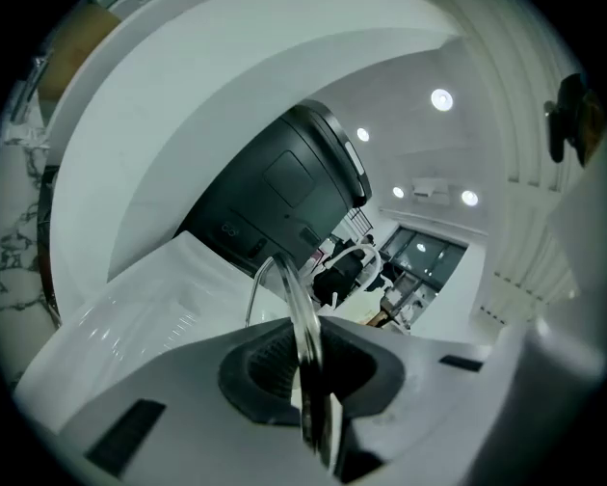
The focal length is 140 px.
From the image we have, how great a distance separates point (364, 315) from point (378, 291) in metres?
0.092

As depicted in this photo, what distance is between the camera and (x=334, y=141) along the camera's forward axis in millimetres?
401

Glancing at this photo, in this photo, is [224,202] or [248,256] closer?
[224,202]

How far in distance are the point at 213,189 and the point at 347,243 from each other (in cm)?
161.8

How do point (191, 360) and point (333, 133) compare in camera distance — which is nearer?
point (191, 360)

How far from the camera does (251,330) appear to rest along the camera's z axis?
0.248ft

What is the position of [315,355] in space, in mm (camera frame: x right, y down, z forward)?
(8, 75, 82)

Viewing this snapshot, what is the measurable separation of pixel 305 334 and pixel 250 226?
0.423m

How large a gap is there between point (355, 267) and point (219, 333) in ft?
5.624

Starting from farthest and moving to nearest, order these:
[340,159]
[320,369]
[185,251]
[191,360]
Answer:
[340,159] → [185,251] → [320,369] → [191,360]

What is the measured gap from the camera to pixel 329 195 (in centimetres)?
52.9

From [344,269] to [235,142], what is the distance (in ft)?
5.435

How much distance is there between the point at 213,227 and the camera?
412 millimetres

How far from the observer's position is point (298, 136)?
0.401m

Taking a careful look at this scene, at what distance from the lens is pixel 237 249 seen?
46.9cm

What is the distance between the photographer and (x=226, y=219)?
0.420m

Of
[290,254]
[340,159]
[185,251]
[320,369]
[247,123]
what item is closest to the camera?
[320,369]

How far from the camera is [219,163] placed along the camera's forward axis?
274mm

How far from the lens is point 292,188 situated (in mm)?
457

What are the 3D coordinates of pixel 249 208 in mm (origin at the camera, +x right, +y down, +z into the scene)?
(-170, -107, 432)

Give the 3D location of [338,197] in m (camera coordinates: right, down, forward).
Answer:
(0.139, -0.182, 0.552)

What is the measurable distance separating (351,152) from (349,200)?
204mm

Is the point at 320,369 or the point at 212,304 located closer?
the point at 320,369
